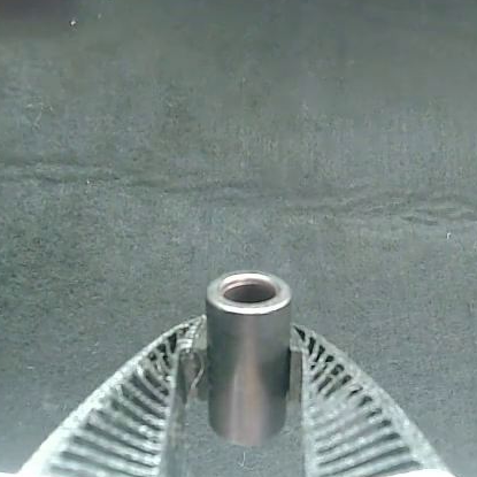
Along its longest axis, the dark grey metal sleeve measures 1.6 inches.
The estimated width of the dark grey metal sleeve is 0.8 inches.
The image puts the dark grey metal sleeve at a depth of 4.6 inches.
